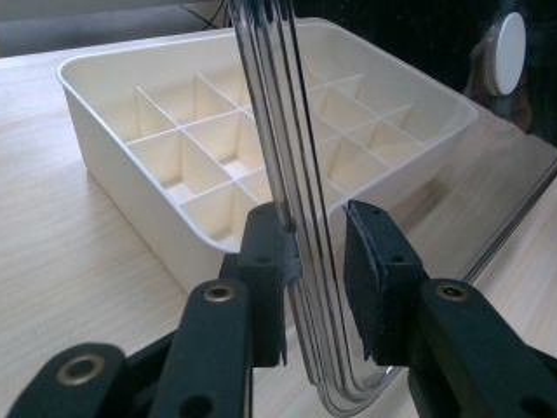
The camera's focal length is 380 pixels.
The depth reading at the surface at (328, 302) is 4.0 inches.
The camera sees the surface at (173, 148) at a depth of 10.8 inches.
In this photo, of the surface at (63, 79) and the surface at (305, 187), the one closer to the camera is the surface at (305, 187).
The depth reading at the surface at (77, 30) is 66.8 inches.
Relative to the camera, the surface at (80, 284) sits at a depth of 8.9 inches.
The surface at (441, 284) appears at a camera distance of 3.0 inches.
